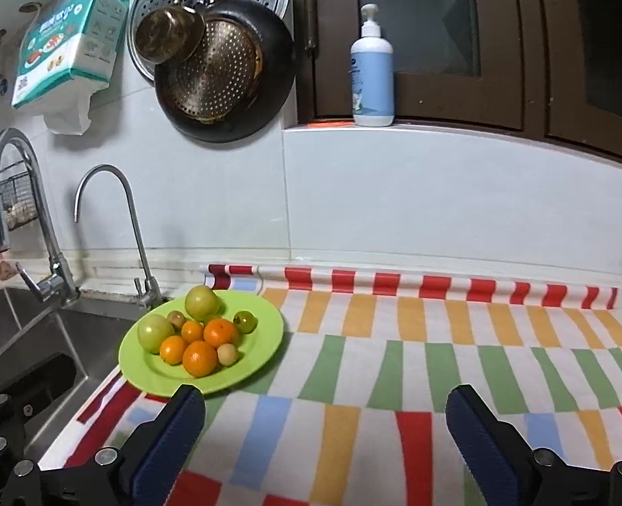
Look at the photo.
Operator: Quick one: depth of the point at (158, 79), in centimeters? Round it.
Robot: Depth: 42cm.
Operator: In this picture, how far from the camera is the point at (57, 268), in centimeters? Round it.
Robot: Depth: 54cm.
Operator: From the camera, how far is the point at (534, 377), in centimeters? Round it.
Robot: 30cm or so.
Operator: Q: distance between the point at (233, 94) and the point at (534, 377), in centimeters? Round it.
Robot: It comes to 52cm.
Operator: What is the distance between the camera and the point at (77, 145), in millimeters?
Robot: The camera is 536mm from the point at (77, 145).
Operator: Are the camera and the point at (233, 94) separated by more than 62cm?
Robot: No.
